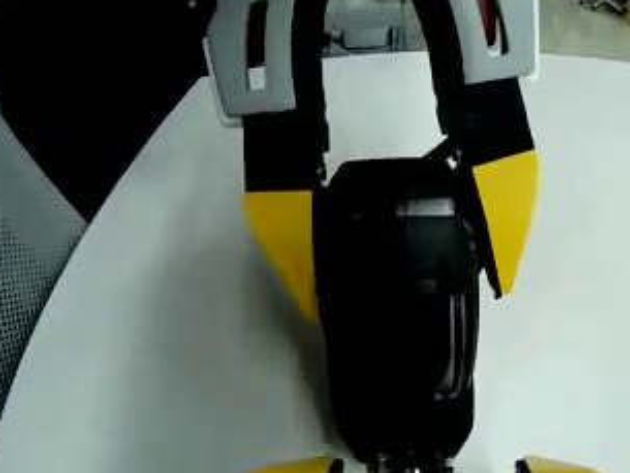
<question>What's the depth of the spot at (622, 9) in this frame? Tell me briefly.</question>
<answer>I'd say 338.4 cm.</answer>
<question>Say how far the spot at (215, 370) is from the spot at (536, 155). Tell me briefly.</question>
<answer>I'd say 15.2 cm.</answer>
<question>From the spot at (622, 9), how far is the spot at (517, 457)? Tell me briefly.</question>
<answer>Looks like 517.6 cm.</answer>
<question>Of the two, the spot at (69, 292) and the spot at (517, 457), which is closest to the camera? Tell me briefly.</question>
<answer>The closer one is the spot at (517, 457).</answer>
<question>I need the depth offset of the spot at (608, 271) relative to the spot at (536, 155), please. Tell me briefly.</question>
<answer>7.1 cm more distance.</answer>
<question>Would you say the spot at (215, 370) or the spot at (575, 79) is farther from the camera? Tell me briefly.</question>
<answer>The spot at (575, 79).</answer>
